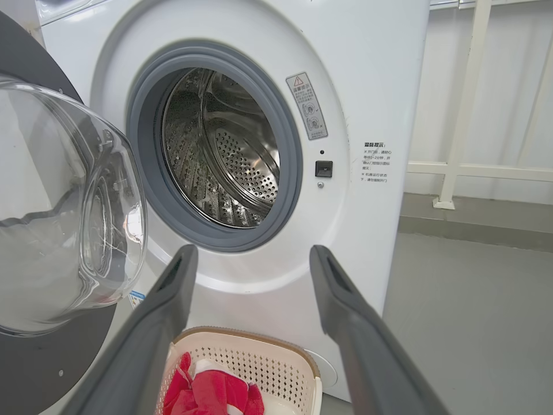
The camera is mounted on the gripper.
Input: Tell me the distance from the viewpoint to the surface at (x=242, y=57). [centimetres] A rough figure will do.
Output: Approx. 38cm.
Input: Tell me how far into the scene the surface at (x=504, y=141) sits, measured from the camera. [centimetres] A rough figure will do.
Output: Approx. 120cm.
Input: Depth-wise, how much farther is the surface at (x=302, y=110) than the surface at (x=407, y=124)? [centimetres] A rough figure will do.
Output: Approx. 5cm.
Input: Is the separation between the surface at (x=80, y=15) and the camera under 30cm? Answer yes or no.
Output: No.
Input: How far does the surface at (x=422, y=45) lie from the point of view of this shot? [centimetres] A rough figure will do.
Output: Approx. 29cm.
